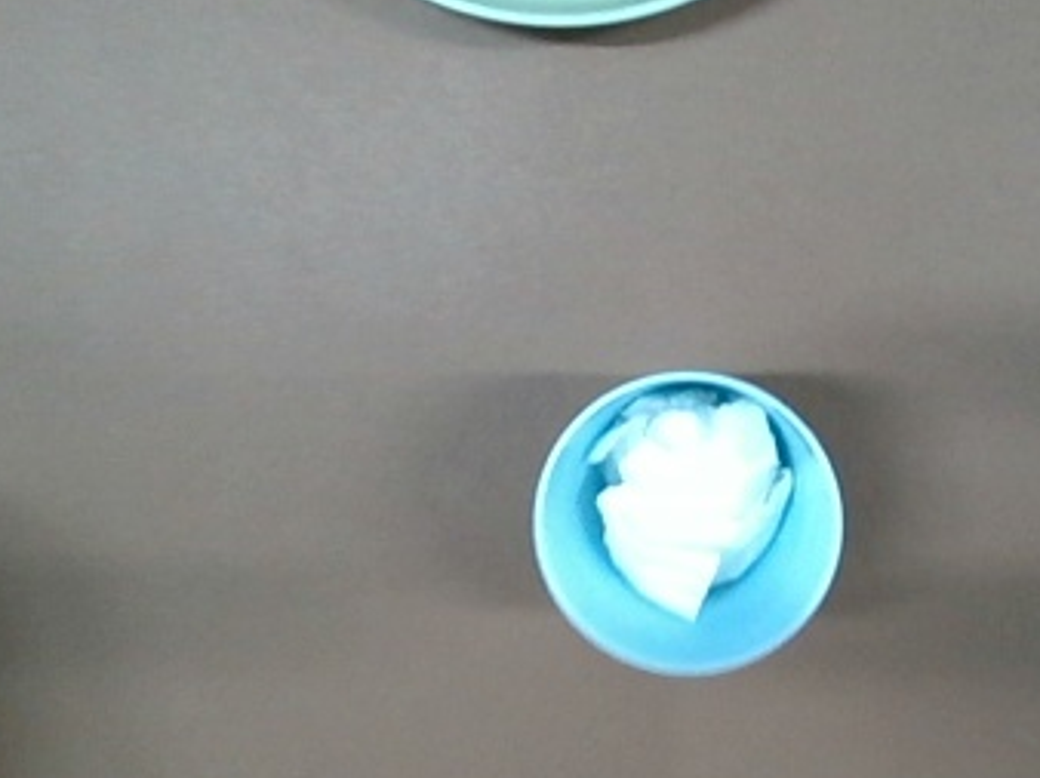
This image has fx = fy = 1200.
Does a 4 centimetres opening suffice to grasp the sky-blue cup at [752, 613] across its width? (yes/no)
no
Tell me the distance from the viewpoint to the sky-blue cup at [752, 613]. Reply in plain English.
Along the camera's viewing axis, the sky-blue cup at [752, 613] is 0.33 metres out.
